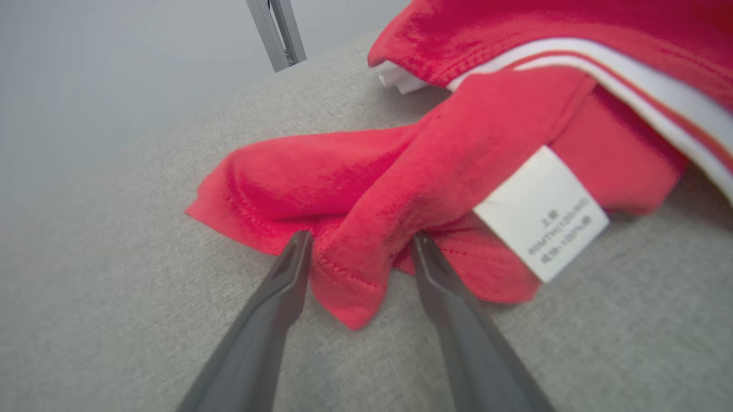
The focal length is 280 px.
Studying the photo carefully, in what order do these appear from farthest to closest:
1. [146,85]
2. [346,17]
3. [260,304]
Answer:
[346,17]
[146,85]
[260,304]

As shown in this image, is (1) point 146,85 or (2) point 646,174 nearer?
(2) point 646,174

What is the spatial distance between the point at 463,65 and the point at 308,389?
0.144 m

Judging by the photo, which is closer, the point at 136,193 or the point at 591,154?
the point at 591,154

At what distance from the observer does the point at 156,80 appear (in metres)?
0.454

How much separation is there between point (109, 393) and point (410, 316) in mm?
121

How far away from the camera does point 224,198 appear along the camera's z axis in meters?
0.111

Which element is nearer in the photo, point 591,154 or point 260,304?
point 260,304

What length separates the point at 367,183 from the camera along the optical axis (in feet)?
0.344

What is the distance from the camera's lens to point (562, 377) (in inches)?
3.45

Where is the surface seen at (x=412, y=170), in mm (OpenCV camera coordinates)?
(15, -9, 88)

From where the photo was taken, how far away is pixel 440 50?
0.439 feet

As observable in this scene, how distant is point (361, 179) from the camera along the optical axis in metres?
0.104

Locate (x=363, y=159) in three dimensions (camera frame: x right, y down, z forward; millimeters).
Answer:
(0, -15, 103)

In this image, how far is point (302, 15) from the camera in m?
0.508

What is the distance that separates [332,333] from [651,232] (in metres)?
0.134

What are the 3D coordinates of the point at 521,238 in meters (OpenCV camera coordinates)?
(0.047, 0.012, 0.085)

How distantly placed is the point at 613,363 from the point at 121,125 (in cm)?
64.7

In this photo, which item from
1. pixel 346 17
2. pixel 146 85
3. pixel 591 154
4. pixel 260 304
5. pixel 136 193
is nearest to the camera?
pixel 260 304

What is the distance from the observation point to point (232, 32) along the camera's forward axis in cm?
46.5

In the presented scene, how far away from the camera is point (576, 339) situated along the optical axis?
0.093 metres

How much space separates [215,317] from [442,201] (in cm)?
10.3
